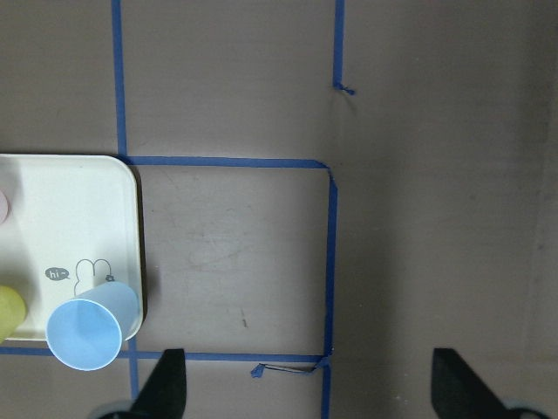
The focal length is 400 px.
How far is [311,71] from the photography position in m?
0.440

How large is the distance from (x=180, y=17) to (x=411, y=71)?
25.7 centimetres

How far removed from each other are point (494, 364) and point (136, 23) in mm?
576

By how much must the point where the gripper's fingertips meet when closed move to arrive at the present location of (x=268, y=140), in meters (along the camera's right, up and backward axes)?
(-0.026, 0.137, -0.293)

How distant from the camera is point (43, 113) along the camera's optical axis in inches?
17.68

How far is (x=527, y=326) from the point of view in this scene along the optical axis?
48.9 centimetres

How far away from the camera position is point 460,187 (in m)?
0.461

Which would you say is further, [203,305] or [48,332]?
[203,305]

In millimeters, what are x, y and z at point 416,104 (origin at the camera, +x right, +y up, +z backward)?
(149, 118, -446)

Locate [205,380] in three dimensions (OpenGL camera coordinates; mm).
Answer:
(-94, -210, -503)

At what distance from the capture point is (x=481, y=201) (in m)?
0.464

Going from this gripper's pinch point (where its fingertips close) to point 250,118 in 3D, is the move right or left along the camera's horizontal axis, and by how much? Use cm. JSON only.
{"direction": "left", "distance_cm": 4.6}

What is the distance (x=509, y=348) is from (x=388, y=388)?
0.511 ft

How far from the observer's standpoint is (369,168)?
0.458 meters

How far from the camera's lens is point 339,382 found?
19.77 inches

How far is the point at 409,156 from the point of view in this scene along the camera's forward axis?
45.5 cm

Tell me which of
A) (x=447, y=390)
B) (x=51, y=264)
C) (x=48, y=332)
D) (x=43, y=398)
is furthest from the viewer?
(x=43, y=398)

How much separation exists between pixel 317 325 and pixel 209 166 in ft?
0.750

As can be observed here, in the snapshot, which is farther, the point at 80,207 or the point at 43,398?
the point at 43,398

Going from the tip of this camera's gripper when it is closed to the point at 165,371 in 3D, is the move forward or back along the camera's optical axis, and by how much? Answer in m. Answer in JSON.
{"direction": "back", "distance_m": 0.034}

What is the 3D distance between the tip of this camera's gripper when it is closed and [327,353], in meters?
0.357

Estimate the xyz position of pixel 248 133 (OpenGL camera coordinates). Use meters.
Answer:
(-0.037, 0.086, -0.452)

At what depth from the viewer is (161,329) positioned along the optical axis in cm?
49.3

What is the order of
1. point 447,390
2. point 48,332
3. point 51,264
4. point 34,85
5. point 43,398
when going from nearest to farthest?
1. point 447,390
2. point 48,332
3. point 34,85
4. point 51,264
5. point 43,398

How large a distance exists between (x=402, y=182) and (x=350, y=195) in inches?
2.39
